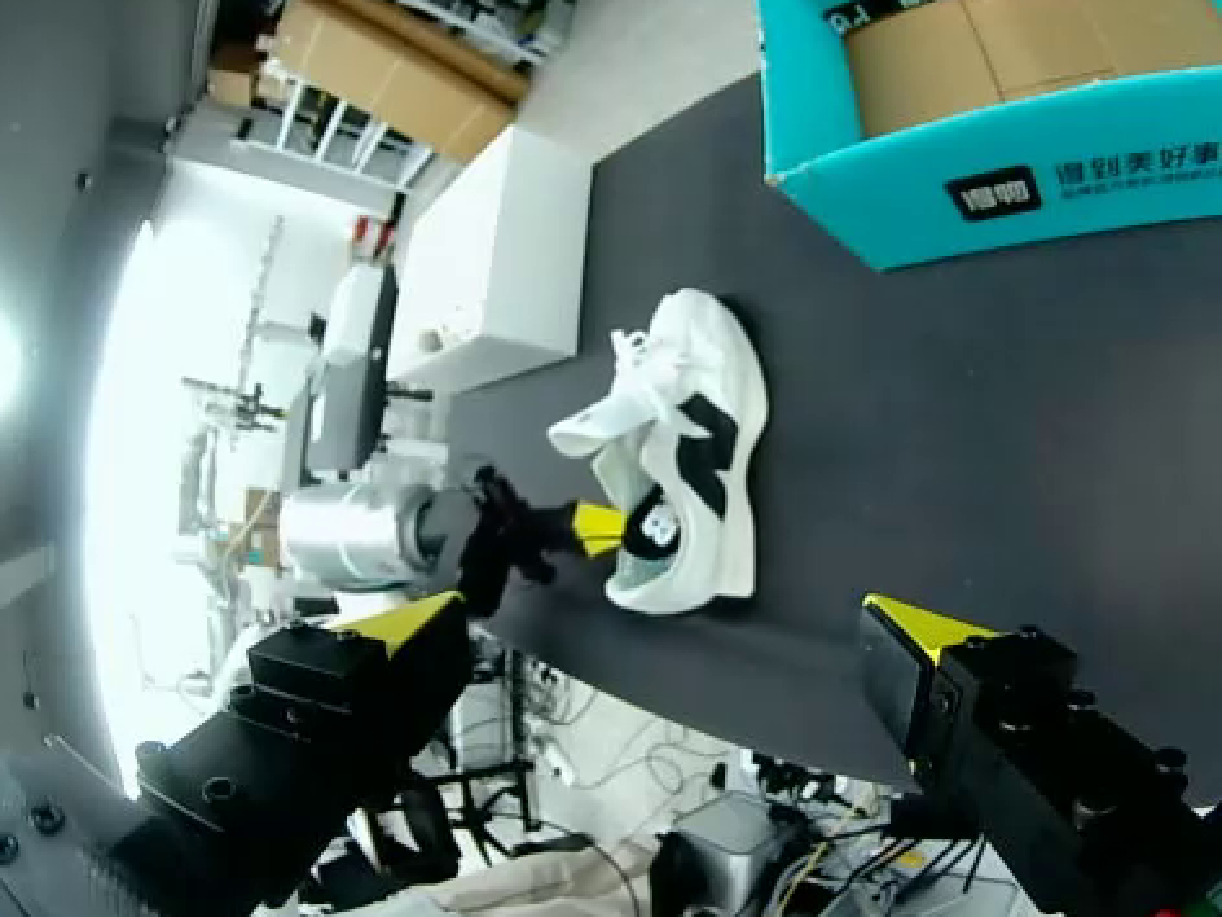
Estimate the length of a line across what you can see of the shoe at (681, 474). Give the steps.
Actual size ~ 24.9 cm
Edges: (629, 331), (726, 596)
Size in the image = sqrt((726 - 629)**2 + (596 - 331)**2) = 282 px
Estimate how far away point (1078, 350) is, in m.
0.292
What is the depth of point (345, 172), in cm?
425.4
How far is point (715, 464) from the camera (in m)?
0.450
